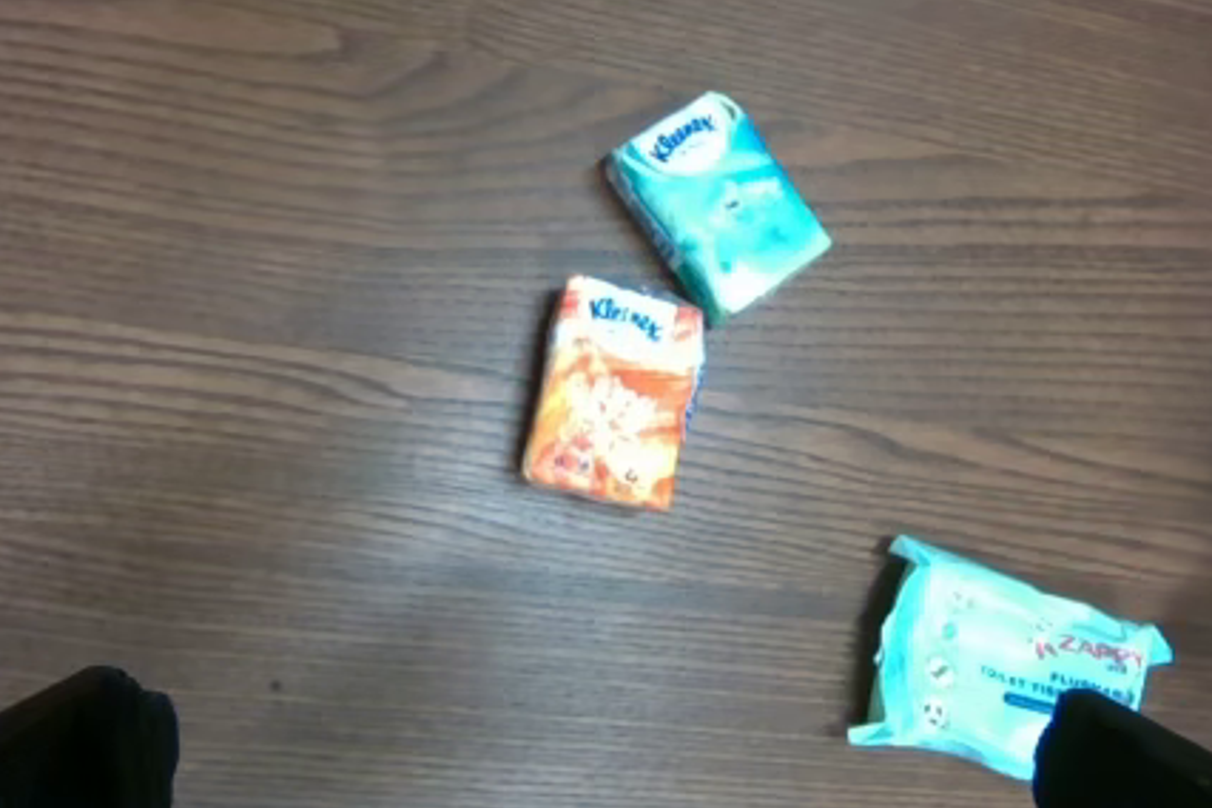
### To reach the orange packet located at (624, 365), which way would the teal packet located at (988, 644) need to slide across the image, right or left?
Left

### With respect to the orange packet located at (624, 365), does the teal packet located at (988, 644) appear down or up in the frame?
Down

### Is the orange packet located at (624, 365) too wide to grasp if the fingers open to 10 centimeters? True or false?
False

